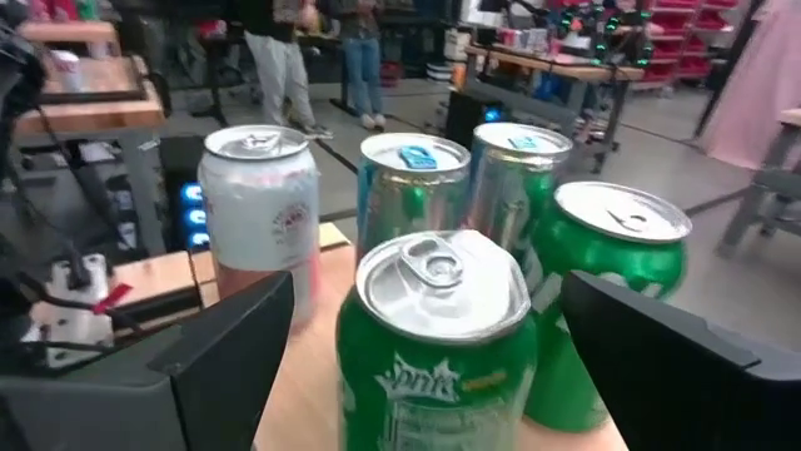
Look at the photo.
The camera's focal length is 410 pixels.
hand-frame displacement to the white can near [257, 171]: left 0.082 meters, up 0.008 meters, forward 0.104 meters
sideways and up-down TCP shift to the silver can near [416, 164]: left 0.003 meters, up 0.015 meters
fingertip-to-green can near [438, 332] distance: 0.012 meters
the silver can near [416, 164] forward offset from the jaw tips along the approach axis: 0.084 meters
